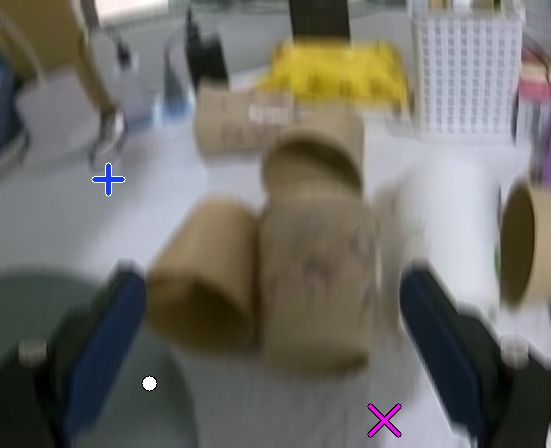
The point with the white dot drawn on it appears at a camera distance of twenty-one centimetres.
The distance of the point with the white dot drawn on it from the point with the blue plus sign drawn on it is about twenty-two centimetres.
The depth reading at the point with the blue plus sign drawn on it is thirty-seven centimetres.
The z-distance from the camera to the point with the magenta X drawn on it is eighteen centimetres.
